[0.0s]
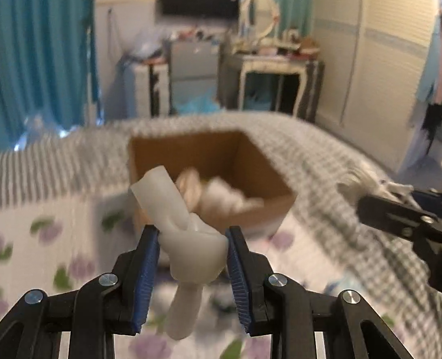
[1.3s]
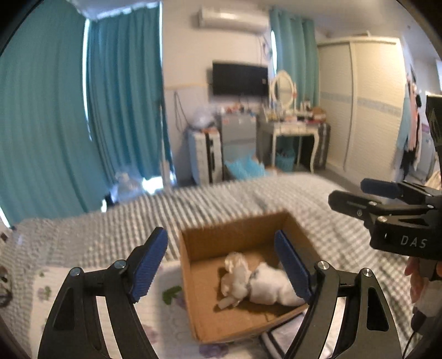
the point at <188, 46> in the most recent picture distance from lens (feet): 4.8
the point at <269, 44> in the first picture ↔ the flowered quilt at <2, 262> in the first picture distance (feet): 8.1
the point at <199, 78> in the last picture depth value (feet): 5.5
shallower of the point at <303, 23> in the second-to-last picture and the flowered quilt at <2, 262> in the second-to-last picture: flowered quilt at <2, 262> in the second-to-last picture
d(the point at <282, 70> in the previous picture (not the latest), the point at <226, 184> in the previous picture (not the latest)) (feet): 6.3
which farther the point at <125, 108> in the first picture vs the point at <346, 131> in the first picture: point at <346, 131> in the first picture
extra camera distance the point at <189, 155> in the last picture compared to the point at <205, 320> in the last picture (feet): 6.1
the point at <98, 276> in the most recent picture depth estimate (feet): 0.2
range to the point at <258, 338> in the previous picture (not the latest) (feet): 0.9
